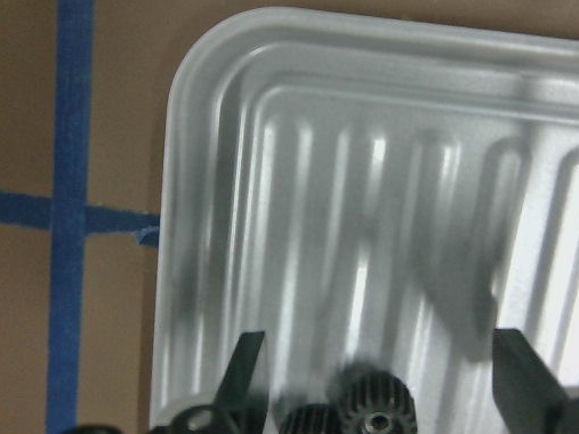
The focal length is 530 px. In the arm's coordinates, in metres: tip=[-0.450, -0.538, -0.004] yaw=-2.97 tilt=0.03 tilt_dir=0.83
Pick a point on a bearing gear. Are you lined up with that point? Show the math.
Bearing gear: pixel (371, 412)
Spot straight below the gripper: (378, 354)
Offset right in the picture: about -0.003 m
Offset up in the picture: about -0.011 m
Picture right, in the arm's axes = (cos(yaw), sin(yaw)) = (cos(-2.97), sin(-2.97)) = (-0.985, -0.171)
Picture up, in the arm's axes = (-sin(yaw), cos(yaw)) = (0.171, -0.985)
Move = offset right * picture right + offset up * picture up = -0.003 * (-0.985, -0.171) + (-0.011) * (0.171, -0.985) = (0.001, 0.011) m
Target = tip + move = (-0.450, -0.538) + (0.001, 0.011) = (-0.449, -0.527) m
Distance to move = sqrt(0.001^2 + 0.011^2) = 0.011 m
Lined up (within 0.02 m)? 0.011 < 0.02, so yes
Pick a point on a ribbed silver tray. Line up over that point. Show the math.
Ribbed silver tray: pixel (314, 176)
Spot straight below the gripper: (378, 354)
Offset right in the picture: about -0.018 m
Offset up in the picture: about 0.055 m
Picture right, in the arm's axes = (cos(yaw), sin(yaw)) = (cos(-2.97), sin(-2.97)) = (-0.985, -0.171)
Picture up, in the arm's axes = (-sin(yaw), cos(yaw)) = (0.171, -0.985)
Move = offset right * picture right + offset up * picture up = -0.018 * (-0.985, -0.171) + 0.055 * (0.171, -0.985) = (0.027, -0.051) m
Target = tip + move = (-0.450, -0.538) + (0.027, -0.051) = (-0.423, -0.589) m
Distance to move = sqrt(0.027^2 + (-0.051)^2) = 0.058 m
Already lined up (within 0.02 m)? 0.058 >= 0.02, so no
